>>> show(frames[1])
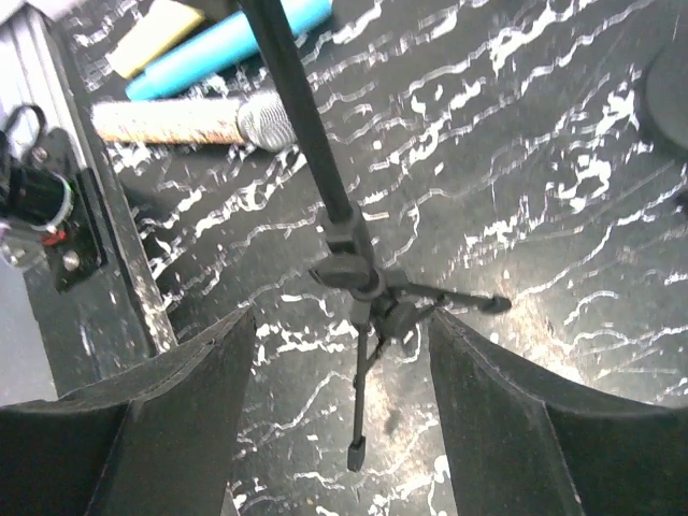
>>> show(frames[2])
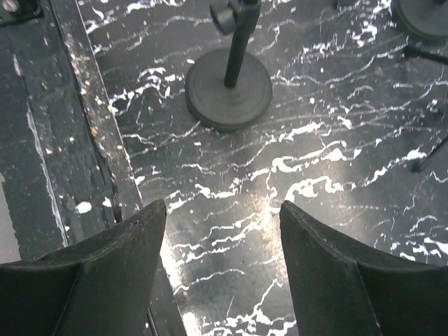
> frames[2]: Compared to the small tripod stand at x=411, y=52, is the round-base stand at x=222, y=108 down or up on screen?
down
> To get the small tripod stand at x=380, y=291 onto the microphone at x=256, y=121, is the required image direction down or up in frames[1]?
up
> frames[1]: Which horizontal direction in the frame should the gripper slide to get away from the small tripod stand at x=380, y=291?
left
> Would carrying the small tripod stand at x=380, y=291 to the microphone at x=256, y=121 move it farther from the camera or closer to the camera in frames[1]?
farther
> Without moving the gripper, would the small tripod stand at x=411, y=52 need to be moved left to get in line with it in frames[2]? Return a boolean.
true
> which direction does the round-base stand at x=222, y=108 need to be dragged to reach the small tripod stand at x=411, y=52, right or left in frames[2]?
right
